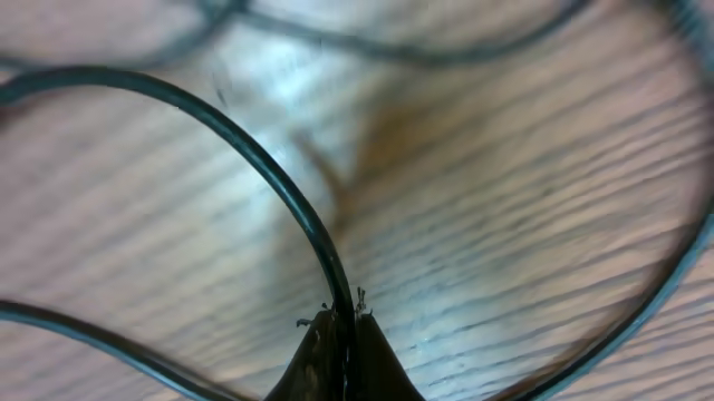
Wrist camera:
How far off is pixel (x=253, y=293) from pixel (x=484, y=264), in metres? 0.081 m
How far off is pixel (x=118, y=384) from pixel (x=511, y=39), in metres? 0.183 m
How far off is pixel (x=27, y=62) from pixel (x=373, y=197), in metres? 0.113 m
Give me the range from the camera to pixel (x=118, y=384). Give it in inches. 5.4 in
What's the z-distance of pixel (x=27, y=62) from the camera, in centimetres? 10.8 cm
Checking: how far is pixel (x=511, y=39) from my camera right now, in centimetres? 10.5 cm
